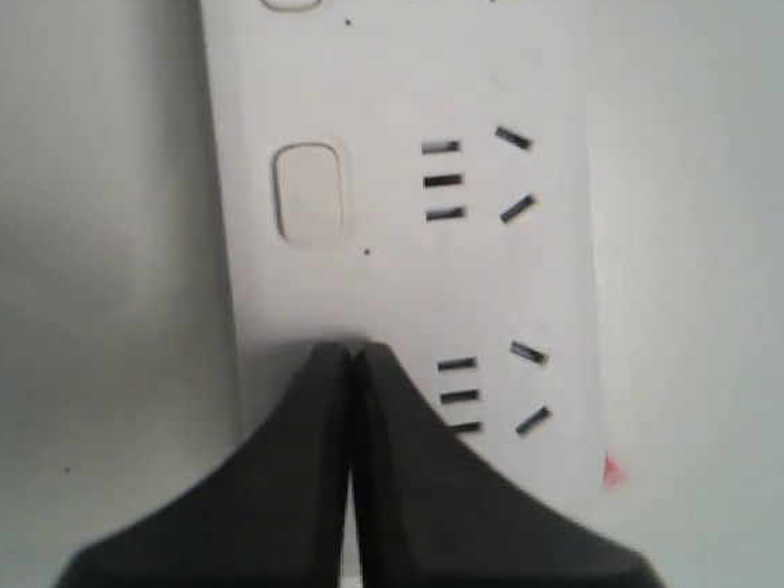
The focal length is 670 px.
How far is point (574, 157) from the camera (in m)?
0.130
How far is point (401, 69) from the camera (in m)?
0.122
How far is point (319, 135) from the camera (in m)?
0.120
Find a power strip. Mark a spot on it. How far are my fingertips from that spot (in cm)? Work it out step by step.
Where the fingertips would meet: pixel (352, 429), depth ≈ 12.0 cm
Power strip: pixel (397, 89), depth ≈ 12.2 cm
Forward = object depth - fingertip depth = 12.2 - 12.0 = 0.2 cm
Right of the fingertips ≈ 0.8 cm
Down from the fingertips ≈ -6.1 cm
Total distance = √(forward² + right² + down²) = √(0.2² + 0.8² + (-6.1)²) = 6.2 cm
